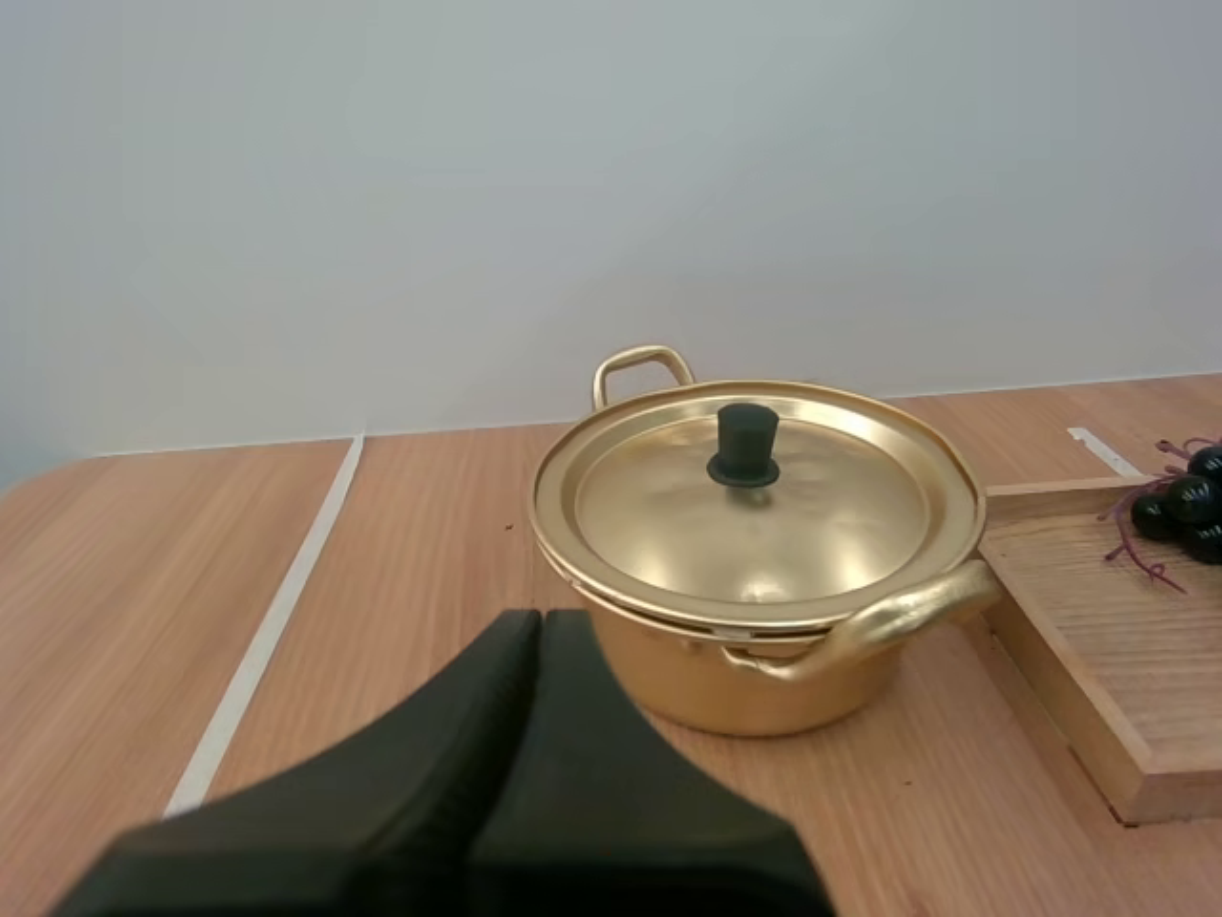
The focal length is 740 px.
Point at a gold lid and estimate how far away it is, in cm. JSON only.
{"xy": [871, 511], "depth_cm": 26.5}
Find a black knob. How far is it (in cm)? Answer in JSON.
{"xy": [745, 463], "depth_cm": 27.4}
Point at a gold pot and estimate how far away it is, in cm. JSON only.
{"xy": [757, 535], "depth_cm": 25.3}
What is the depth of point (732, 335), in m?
0.48
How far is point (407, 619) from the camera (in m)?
0.34
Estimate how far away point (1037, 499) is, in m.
0.36
